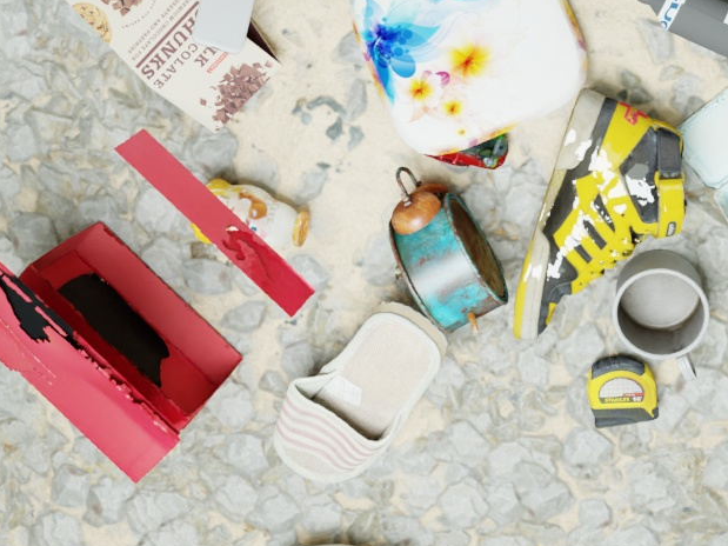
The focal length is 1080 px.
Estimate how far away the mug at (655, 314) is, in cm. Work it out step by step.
Edge pixels: (685, 258), (686, 379)
Real size parallel to the image plane ≈ 11.0 cm
Apparent size = √((686 − 685)² + (379 − 258)²) = 121 px
Distance = focal length × real size ÷ apparent size = 1080 × 11.0 ÷ 121 = 98.2 cm
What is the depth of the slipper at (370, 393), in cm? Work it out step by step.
Edge pixels: (286, 466), (430, 322)
Real size parallel to the image plane ≈ 19.2 cm
Apparent size = √((430 − 286)² + (466 − 322)²) = 204 px
Distance = focal length × real size ÷ apparent size = 1080 × 19.2 ÷ 204 = 101.6 cm
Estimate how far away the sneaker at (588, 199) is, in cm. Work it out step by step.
Edge pixels: (606, 96), (530, 338)
Real size parallel to the image plane ≈ 22.6 cm
Apparent size = √((606 − 530)² + (338 − 96)²) = 254 px
Distance = focal length × real size ÷ apparent size = 1080 × 22.6 ÷ 254 = 96.1 cm
